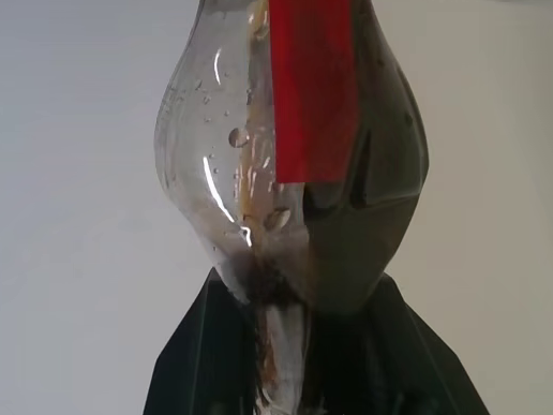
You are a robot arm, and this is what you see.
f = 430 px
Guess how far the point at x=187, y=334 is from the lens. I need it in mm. roughly 64 mm
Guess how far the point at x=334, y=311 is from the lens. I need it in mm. roughly 66 mm
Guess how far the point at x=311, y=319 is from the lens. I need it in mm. roughly 65 mm
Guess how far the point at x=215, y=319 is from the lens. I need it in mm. roughly 66 mm
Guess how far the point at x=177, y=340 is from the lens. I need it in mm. roughly 64 mm
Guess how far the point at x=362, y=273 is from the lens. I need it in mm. roughly 66 mm
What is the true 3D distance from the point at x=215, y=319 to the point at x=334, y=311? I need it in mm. roughly 19 mm
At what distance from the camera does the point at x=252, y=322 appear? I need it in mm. roughly 67 mm
